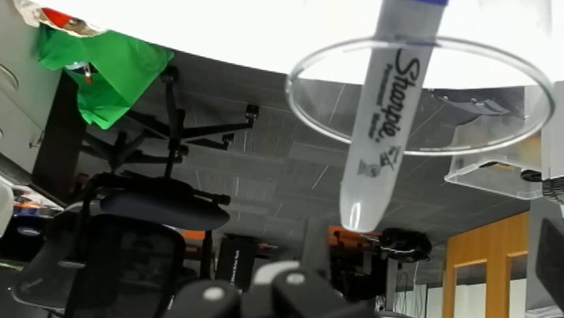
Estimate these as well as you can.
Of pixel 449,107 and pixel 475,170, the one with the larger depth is pixel 475,170.
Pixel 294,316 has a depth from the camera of 4 inches.
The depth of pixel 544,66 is 5 inches.
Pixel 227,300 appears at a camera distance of 4 inches.
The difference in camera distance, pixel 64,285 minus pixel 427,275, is -96 inches.
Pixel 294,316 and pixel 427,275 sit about 225 inches from each other.
